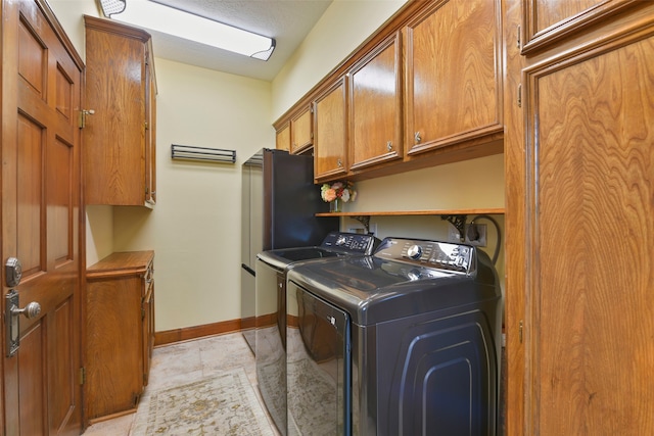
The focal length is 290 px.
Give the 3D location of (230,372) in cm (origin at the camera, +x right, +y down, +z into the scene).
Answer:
(-80, 127, 240)

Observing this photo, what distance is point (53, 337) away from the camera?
1.35m

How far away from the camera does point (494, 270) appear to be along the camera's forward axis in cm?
125

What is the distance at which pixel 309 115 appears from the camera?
2557 mm

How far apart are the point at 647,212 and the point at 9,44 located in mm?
1692

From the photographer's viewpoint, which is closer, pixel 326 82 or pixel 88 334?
pixel 88 334

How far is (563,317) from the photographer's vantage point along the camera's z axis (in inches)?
28.2

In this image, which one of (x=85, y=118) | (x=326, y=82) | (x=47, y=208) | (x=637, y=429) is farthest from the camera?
(x=326, y=82)

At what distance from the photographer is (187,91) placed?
3.02 metres

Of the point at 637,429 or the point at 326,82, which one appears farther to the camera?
the point at 326,82

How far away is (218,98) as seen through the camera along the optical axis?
3.17 meters

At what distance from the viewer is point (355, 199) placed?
237 centimetres

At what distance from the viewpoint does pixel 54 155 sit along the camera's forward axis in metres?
1.37

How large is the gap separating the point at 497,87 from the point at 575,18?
39 cm

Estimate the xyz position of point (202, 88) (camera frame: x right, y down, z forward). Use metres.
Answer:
(-1.32, -1.38, 3.09)

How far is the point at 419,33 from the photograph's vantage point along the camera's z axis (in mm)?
1395

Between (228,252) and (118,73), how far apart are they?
1.90 m

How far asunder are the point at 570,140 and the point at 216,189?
306cm

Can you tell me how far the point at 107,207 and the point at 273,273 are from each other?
178 cm

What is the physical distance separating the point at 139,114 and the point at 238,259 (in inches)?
69.6

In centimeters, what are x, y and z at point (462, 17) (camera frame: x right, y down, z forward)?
(56, -82, 119)

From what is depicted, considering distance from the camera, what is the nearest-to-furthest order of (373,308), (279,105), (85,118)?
(373,308), (85,118), (279,105)

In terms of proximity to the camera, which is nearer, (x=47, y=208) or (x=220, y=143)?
(x=47, y=208)
